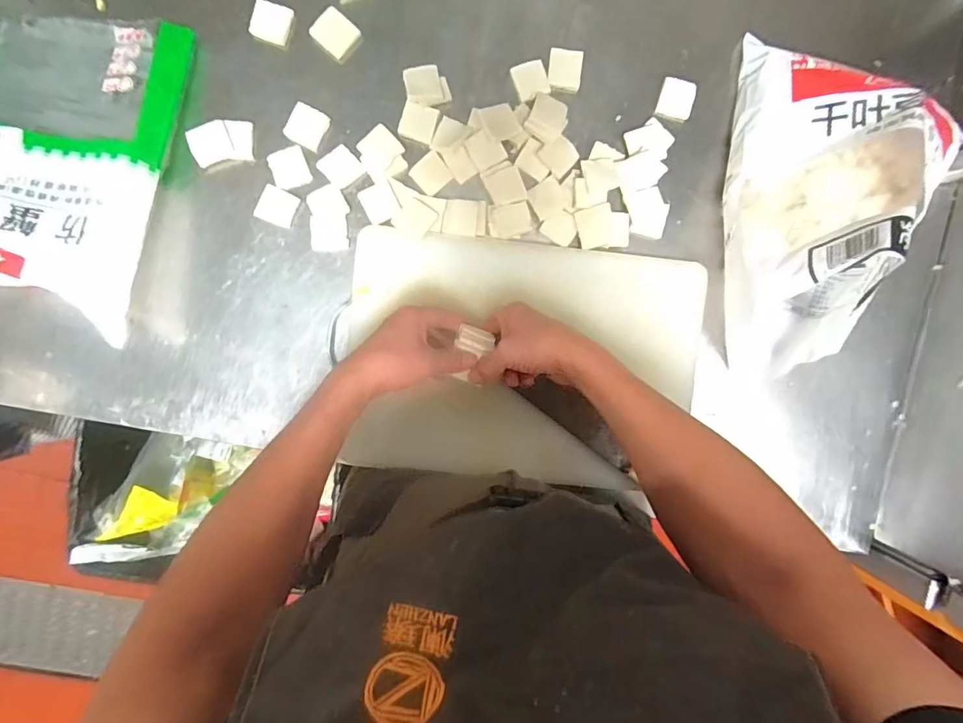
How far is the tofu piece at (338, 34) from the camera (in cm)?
60.6
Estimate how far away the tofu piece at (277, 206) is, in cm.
61.2
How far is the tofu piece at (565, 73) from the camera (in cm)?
61.6
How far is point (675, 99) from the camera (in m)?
0.619
